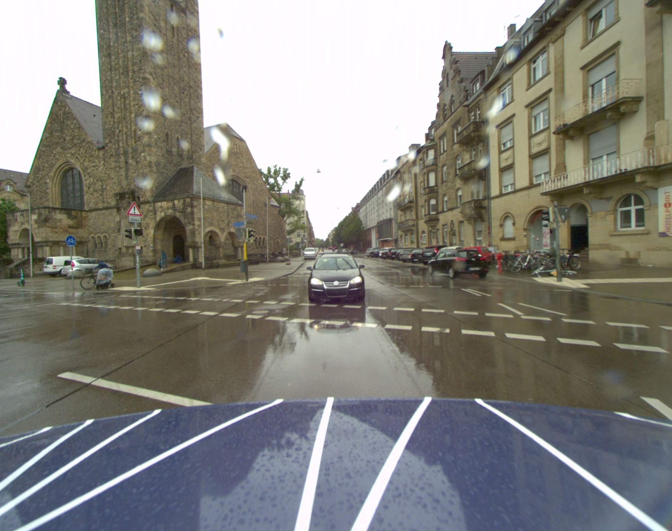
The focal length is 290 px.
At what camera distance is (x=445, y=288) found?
12.0m

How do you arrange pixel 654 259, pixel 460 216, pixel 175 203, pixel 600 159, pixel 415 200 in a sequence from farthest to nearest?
pixel 415 200 → pixel 460 216 → pixel 175 203 → pixel 600 159 → pixel 654 259

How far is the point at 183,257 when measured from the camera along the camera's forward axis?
31.7 metres

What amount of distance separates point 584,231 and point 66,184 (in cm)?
5044

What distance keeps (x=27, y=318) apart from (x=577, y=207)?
1035 inches

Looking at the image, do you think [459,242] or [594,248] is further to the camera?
[459,242]

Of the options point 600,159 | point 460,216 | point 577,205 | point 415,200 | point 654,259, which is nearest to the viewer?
point 654,259

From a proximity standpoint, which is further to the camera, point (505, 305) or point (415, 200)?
point (415, 200)

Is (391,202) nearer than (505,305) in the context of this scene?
No

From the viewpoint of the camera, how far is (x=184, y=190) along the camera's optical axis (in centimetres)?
2642

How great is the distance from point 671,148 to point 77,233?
1811 inches

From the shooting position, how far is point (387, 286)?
12.8m

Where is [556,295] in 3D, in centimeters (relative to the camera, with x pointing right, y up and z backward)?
(752, -99, -1001)

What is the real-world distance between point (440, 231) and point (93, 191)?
40.3 m

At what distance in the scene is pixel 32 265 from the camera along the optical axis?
25624 mm

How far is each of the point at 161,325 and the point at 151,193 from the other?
25797 mm

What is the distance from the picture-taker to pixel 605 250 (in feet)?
52.3

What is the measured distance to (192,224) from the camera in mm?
25632

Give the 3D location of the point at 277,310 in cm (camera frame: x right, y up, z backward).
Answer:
(-169, -131, -838)

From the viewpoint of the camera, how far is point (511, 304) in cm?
2413

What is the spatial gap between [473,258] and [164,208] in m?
26.6

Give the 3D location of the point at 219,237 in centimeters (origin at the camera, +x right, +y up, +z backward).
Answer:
(-1167, 285, -2861)

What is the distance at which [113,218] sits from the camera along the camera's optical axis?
2951cm
